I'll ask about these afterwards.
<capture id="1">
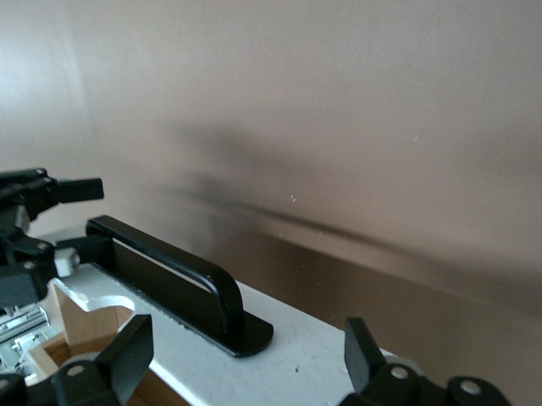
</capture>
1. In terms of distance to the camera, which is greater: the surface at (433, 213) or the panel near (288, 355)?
The surface at (433, 213)
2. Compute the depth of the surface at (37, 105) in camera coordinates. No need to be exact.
66 cm
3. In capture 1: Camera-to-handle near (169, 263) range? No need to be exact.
22 cm
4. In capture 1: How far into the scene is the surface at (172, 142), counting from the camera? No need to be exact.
41 cm
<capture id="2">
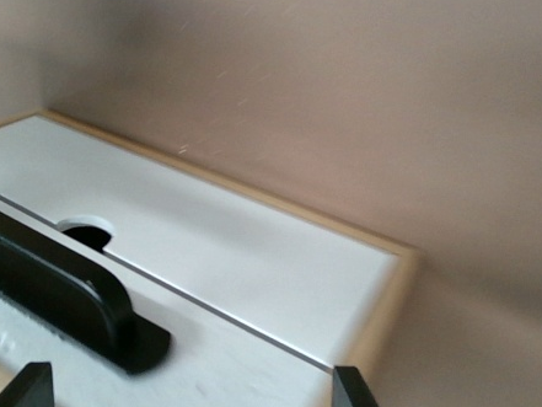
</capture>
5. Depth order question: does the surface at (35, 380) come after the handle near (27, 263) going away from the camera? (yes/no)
No
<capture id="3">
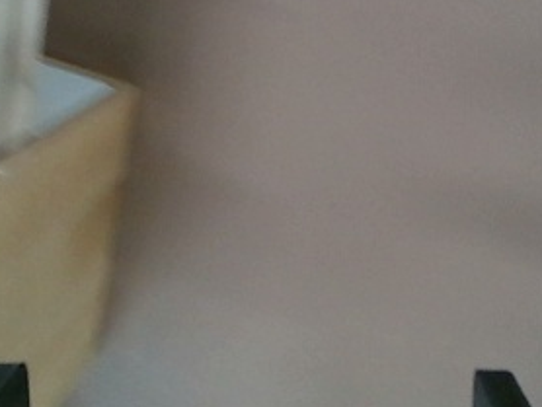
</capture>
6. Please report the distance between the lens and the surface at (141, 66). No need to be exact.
54 cm
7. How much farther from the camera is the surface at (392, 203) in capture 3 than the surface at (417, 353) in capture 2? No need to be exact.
20 cm
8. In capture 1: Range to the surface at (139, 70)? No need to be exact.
41 cm
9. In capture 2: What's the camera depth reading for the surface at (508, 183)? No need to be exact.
25 cm
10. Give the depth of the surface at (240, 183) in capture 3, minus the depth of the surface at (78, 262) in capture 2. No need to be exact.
36 cm
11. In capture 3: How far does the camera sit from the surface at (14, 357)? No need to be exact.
50 cm
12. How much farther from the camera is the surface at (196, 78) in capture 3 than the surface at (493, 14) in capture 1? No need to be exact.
35 cm
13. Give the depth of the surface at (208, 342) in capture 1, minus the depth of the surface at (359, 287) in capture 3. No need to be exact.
-38 cm
